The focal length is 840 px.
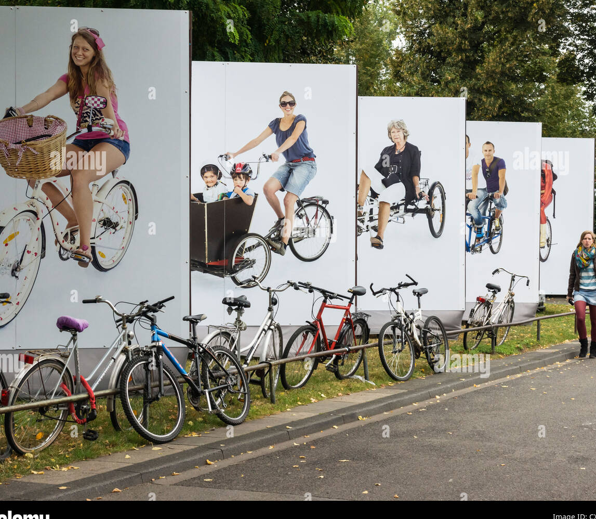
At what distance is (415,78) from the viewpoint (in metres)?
33.4

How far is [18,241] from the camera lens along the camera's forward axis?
8818mm

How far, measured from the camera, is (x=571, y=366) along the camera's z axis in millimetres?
12968

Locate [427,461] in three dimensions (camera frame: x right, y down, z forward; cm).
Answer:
(105, 164, 682)

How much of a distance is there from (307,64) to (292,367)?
412 cm

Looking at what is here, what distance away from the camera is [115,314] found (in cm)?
787

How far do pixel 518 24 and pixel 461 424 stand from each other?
27801mm

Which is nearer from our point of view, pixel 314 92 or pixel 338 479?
pixel 338 479

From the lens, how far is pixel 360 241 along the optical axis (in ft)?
46.7

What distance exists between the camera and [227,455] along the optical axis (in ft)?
23.0

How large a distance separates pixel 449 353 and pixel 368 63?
124ft

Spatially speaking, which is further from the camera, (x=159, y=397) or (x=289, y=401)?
(x=289, y=401)

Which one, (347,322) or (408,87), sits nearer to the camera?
(347,322)

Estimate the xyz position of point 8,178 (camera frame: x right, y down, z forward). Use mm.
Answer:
(-3010, -840, 8790)

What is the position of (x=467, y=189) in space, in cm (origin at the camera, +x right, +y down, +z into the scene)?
(357, -148, 1762)

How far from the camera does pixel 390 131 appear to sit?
14.2 m

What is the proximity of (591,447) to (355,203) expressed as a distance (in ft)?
17.7

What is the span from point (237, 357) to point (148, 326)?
995 millimetres

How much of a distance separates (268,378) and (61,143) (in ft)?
11.4

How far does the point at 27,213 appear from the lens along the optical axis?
29.0 ft

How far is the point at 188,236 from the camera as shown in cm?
900
